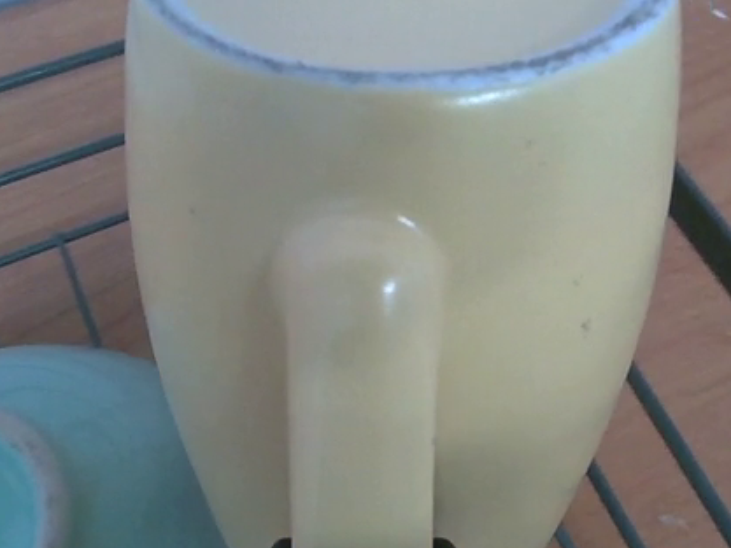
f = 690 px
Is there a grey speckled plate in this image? no
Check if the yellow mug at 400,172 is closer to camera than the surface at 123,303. yes
